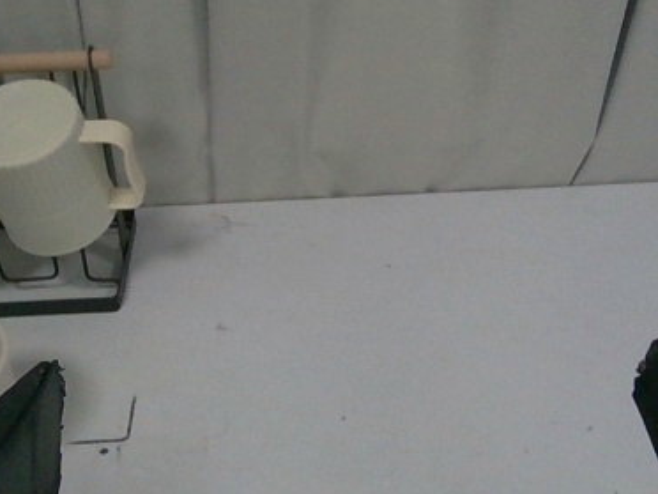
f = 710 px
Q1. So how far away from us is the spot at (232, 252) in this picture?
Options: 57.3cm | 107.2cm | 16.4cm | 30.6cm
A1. 57.3cm

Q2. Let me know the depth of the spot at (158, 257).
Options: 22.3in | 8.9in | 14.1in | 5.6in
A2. 22.3in

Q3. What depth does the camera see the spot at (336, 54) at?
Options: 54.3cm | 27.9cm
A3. 54.3cm

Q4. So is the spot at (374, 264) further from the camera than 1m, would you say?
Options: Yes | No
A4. No

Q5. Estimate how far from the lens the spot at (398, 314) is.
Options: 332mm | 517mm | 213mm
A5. 517mm

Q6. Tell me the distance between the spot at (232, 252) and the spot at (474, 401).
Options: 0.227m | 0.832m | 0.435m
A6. 0.227m

